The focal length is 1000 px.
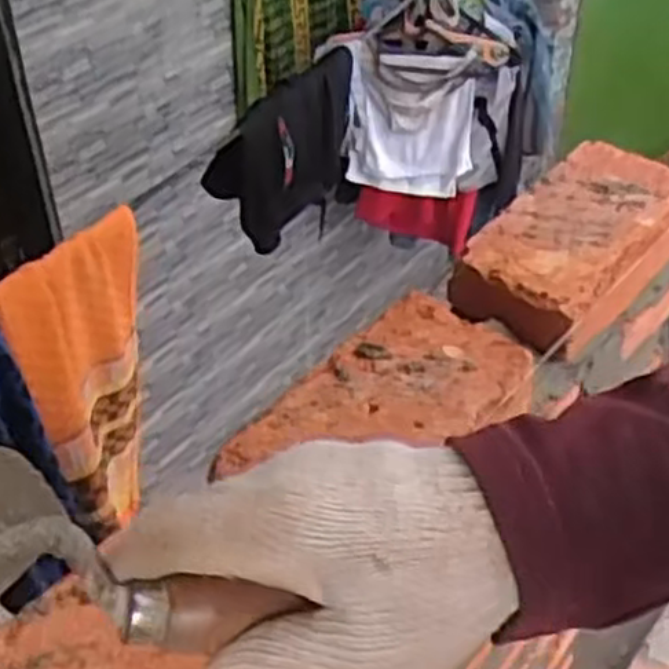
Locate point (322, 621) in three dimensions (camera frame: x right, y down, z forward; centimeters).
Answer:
(-0.4, 9.2, 32.6)

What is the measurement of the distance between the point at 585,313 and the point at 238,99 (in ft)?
6.219

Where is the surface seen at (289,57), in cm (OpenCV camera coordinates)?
(-11.1, -68.8, 243.5)

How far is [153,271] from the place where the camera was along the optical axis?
8.333 ft

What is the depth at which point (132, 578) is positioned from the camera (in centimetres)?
34.0

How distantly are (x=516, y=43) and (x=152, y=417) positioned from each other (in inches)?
55.21

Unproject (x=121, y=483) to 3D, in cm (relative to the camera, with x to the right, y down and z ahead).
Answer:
(-31.8, 22.3, 150.8)

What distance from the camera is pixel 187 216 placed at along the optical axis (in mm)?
2439

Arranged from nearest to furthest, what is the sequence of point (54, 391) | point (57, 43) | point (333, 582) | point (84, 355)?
point (333, 582)
point (54, 391)
point (84, 355)
point (57, 43)

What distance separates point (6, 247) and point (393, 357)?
72.98 inches

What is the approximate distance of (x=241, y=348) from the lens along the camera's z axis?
9.752 ft

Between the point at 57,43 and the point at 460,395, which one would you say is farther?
the point at 57,43

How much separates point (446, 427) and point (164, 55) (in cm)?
180.1

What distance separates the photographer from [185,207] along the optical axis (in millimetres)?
2421

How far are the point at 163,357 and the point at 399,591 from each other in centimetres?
248.7

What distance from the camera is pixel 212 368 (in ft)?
9.561

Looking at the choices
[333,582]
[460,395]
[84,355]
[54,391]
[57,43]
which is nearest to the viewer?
[333,582]

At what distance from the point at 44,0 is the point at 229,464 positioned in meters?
1.584

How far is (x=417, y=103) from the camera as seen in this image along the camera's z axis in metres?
2.244

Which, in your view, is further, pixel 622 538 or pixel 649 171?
pixel 649 171

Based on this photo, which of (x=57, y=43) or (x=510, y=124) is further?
(x=510, y=124)

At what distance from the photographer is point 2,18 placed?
1873 millimetres

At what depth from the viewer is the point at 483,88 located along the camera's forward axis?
2260mm
